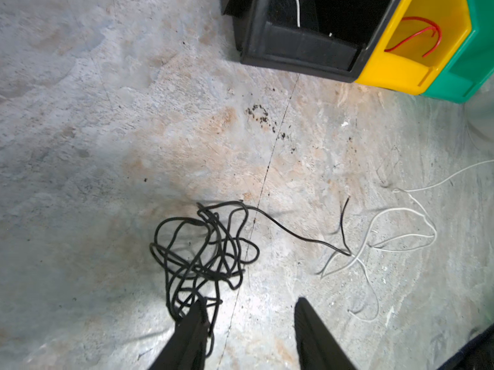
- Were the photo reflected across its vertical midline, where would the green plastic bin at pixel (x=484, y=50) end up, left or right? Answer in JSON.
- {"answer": "left"}
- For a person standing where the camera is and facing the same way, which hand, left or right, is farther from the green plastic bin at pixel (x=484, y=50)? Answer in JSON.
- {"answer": "left"}
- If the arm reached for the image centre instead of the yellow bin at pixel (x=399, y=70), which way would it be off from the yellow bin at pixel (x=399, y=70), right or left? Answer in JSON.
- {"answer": "left"}
